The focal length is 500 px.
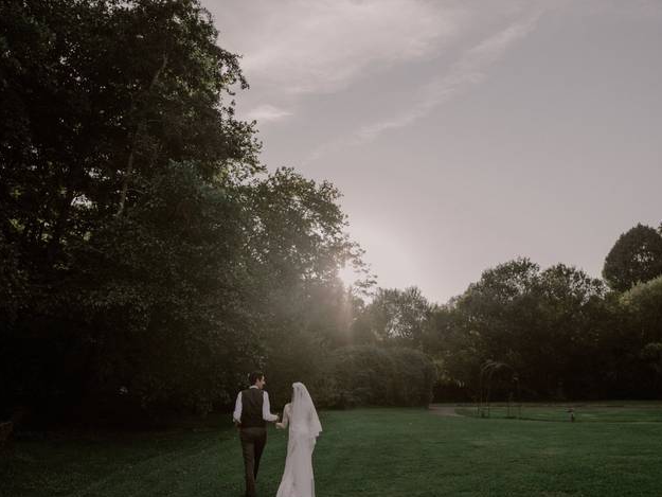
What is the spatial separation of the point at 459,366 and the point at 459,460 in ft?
129

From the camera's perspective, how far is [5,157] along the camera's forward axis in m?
18.9

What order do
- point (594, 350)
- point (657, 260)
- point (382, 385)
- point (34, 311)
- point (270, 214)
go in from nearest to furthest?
point (34, 311) < point (270, 214) < point (382, 385) < point (594, 350) < point (657, 260)

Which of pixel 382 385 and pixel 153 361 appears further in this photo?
pixel 382 385

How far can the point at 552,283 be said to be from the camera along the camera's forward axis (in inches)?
2007

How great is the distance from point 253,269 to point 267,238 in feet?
18.3

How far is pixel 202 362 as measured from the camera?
1799cm

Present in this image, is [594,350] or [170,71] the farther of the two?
[594,350]

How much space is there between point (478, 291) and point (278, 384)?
30.0m

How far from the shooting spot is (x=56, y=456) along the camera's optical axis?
52.2 ft

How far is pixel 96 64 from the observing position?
19280 millimetres

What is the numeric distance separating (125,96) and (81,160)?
3134 mm

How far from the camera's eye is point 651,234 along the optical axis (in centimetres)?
7818

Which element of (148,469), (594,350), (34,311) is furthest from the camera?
(594,350)

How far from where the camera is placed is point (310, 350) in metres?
29.1

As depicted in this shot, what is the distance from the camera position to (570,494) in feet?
28.5

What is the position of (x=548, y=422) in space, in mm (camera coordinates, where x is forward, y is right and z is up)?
(22541, 9665, -7721)

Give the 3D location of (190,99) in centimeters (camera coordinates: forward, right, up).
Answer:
(2083, -584, 620)

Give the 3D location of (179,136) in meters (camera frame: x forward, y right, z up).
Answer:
(20.16, -6.06, 4.50)

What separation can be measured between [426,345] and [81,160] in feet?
171

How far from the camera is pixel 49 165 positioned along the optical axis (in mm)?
20942

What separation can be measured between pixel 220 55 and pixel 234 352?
12.8 m

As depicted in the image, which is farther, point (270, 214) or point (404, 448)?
point (270, 214)
